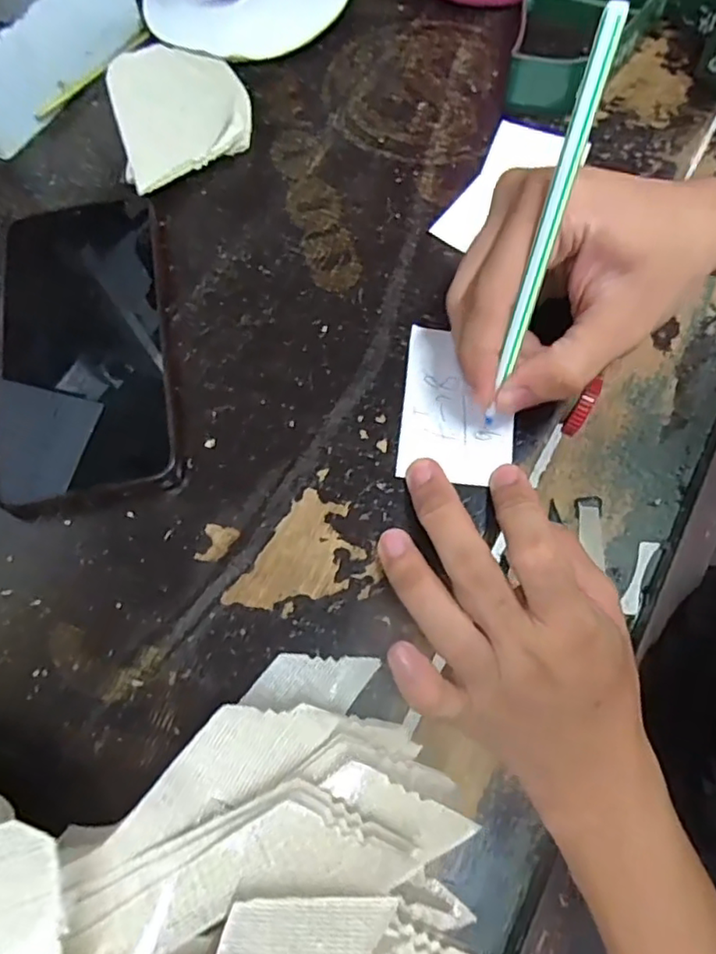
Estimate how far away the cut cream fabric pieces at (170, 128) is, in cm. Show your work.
Endpoints: (151, 45), (151, 193)
Real span: about 8.4 cm
Span in the image = 193 - 45 = 148 px
Focal length: about 620 px
Distance from the camera = focal length * real span / span in the image = 620 * 8.4 / 148 = 35.2 cm
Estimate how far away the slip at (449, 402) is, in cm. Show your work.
Endpoints: (450, 332), (450, 481)
Real span: about 6.6 cm
Span in the image = 481 - 332 = 149 px
Distance from the camera = focal length * real span / span in the image = 620 * 6.6 / 149 = 27.5 cm
